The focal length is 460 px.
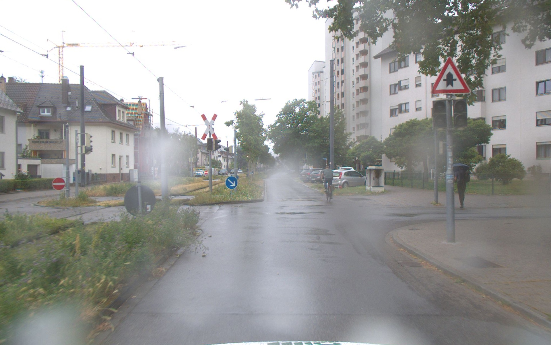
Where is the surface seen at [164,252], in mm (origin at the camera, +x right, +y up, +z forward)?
(-1967, -1353, 7924)

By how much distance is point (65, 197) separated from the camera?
22818 mm

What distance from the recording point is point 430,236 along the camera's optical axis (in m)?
10.4

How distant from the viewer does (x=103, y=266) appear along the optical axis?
5535 mm

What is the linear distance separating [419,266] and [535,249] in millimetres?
2353

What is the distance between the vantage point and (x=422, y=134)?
3144 centimetres

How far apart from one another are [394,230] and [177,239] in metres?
5.91

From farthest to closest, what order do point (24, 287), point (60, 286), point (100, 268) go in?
point (100, 268)
point (60, 286)
point (24, 287)

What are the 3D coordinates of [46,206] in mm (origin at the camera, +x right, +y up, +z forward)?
(-11020, -1659, 21846)

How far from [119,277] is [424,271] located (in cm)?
460

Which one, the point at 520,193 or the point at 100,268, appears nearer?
the point at 100,268

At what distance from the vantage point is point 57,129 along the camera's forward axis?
53900 millimetres

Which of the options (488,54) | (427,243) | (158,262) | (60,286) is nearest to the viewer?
(60,286)

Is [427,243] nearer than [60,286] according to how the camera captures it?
No

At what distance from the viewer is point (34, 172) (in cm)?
4459

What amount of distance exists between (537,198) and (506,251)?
16.5 meters

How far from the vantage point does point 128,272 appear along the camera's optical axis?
5.88 m

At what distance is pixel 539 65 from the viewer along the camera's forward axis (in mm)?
43384

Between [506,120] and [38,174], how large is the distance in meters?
46.4

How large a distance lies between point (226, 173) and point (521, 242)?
48.1 ft

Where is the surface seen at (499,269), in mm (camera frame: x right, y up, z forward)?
(3316, -1431, 7007)

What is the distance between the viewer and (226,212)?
22395 millimetres

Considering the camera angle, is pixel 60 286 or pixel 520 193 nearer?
pixel 60 286
